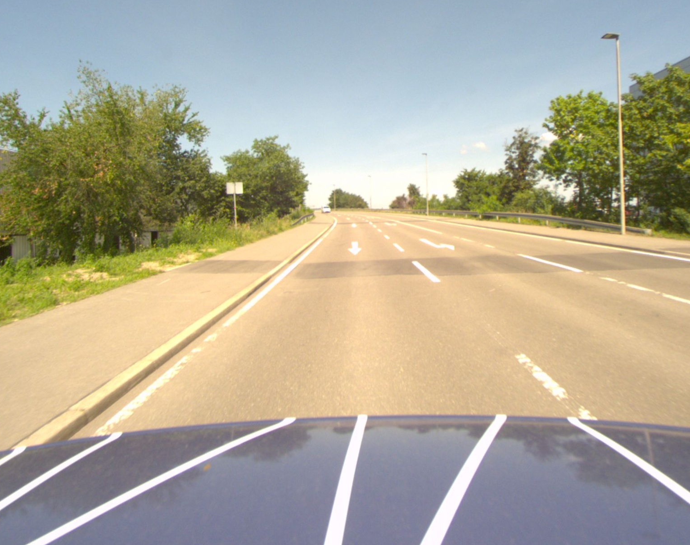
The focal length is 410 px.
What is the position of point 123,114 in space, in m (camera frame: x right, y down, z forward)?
(-6.75, -4.86, 12.24)

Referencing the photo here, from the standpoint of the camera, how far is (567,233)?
19.3 metres

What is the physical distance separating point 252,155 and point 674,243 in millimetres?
36435

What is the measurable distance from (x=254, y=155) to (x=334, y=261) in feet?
104

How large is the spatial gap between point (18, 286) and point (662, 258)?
15076 millimetres

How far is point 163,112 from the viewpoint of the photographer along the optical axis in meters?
16.0

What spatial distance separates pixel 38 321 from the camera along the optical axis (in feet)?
20.5

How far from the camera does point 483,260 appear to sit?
11976 mm

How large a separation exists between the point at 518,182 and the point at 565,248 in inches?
786

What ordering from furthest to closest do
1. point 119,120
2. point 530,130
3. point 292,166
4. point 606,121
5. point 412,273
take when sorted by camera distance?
point 292,166 > point 530,130 > point 606,121 > point 119,120 > point 412,273

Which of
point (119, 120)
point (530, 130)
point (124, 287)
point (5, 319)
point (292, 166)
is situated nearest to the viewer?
point (5, 319)

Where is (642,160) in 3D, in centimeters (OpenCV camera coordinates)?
(1264, -472, 1626)

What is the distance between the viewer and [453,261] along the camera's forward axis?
12.3 metres

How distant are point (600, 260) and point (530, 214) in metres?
16.7

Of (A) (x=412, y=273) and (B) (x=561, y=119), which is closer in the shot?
(A) (x=412, y=273)

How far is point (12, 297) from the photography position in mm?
7469

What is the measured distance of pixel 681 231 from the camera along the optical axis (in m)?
14.4

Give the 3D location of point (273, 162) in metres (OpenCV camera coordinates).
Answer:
(-6.95, -10.98, 39.74)

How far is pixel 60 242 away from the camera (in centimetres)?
1380

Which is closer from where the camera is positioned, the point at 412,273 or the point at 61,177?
the point at 412,273

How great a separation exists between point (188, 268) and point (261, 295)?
4.14 m

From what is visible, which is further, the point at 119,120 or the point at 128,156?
the point at 128,156

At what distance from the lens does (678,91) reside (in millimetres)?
16450
